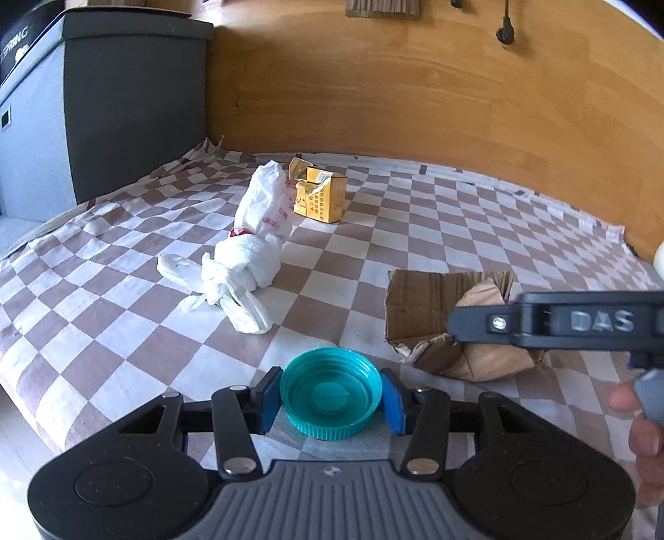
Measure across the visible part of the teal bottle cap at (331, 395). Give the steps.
Physical size ~ 4.4 cm
Endpoints: (327, 347), (336, 440)
Size in pixels = sqrt((336 - 327)**2 + (440 - 347)**2) = 93 px
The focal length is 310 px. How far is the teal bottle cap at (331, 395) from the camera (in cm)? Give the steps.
Depth = focal length * physical size / size in pixels = 310 * 4.4 / 93 = 14.7 cm
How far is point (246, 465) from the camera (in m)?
0.06
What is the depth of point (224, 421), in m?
0.08
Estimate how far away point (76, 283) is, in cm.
22.0
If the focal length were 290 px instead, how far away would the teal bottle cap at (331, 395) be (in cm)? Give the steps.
Depth = focal length * physical size / size in pixels = 290 * 4.4 / 93 = 13.7 cm
